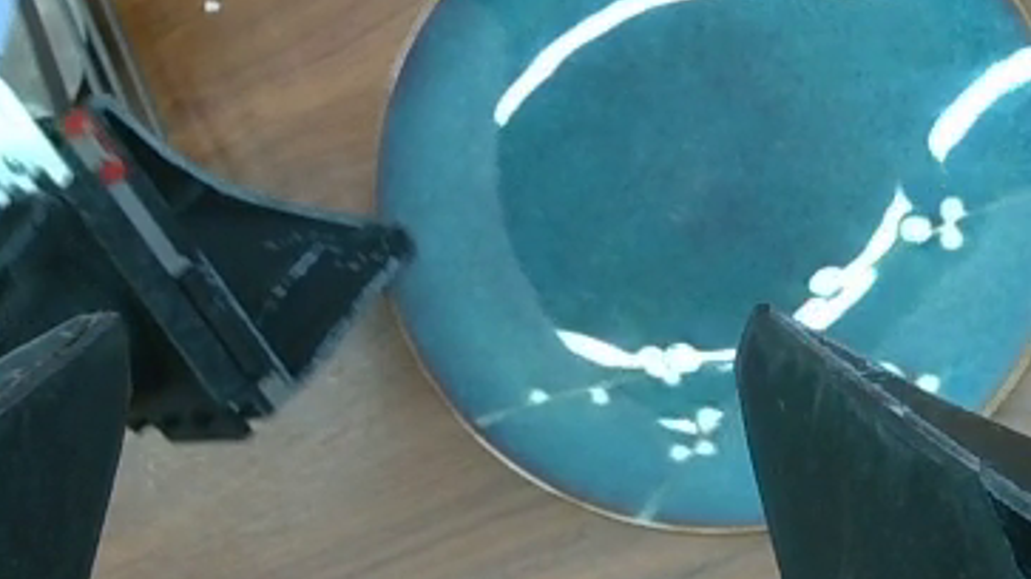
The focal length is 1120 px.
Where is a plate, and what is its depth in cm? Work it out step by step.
Position in the image: (731, 83)
Edges: (410, 333), (1030, 24)
Apparent size = sqrt((1030 - 410)^2 + (333 - 24)^2) = 693 px
True size: about 22.2 cm
Depth = focal length * true size / apparent size = 1120 * 22.2 / 693 = 35.9 cm
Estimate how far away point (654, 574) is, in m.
0.372
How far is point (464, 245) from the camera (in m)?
0.395
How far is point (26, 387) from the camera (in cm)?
11.3
